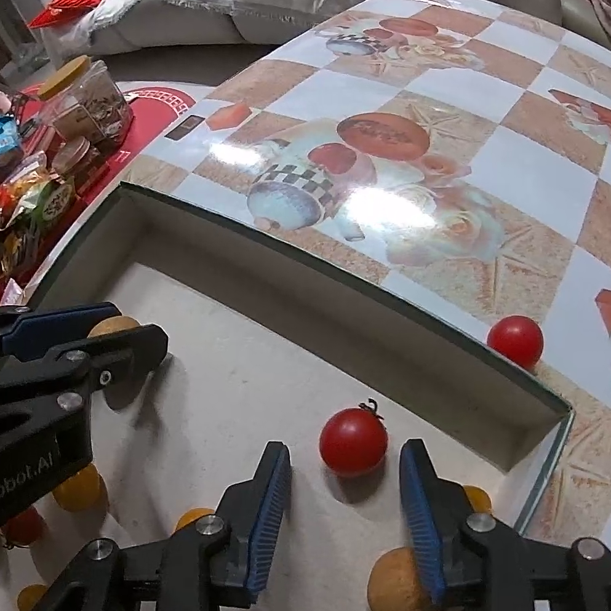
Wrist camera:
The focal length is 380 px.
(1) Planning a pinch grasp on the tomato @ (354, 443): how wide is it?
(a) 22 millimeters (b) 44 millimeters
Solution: a
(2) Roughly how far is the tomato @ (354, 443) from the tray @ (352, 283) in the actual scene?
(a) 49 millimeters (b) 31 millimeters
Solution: a
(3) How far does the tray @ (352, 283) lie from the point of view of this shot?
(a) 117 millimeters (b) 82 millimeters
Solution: a
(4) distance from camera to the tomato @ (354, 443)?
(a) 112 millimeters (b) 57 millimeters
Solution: a
